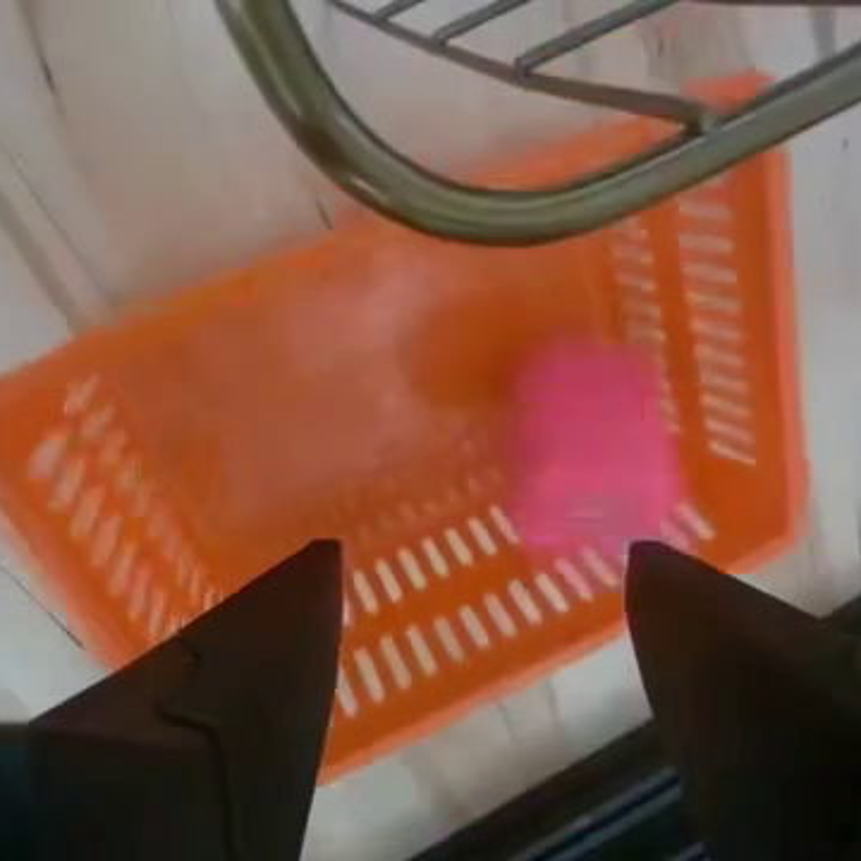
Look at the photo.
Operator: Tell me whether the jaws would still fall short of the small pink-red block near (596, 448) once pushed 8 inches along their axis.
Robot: No
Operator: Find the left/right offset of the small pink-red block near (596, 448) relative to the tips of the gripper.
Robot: Just about 1.4 inches to the right.
